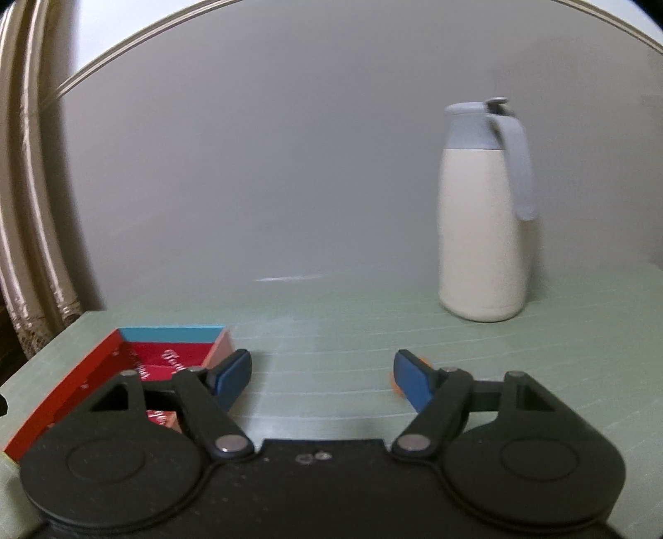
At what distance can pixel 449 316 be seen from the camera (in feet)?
1.238

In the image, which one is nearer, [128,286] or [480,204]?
[480,204]

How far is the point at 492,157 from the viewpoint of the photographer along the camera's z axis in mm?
274

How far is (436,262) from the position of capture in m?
0.461

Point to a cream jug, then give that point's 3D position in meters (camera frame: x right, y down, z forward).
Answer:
(483,232), at (0.176, -0.056, 0.307)

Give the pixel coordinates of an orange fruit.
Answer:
(393, 384)

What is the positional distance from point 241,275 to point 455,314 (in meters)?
0.346

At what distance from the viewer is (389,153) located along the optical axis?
413 millimetres

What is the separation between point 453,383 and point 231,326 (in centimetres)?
38.7

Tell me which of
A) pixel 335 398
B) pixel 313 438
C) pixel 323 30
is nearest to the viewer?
pixel 313 438

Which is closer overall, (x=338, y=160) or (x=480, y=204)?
(x=480, y=204)

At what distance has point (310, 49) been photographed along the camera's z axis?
36.5 centimetres

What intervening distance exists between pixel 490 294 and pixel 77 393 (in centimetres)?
48.3

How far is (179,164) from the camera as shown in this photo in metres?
0.452

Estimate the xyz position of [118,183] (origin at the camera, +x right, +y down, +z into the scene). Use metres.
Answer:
(-0.406, -0.193, 0.474)

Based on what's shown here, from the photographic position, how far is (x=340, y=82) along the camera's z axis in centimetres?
38.2

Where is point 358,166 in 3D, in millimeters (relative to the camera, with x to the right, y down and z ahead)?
(48, -170, 426)

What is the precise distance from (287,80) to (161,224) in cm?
33.1

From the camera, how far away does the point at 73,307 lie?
1.707 ft

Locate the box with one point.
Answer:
(174,336)
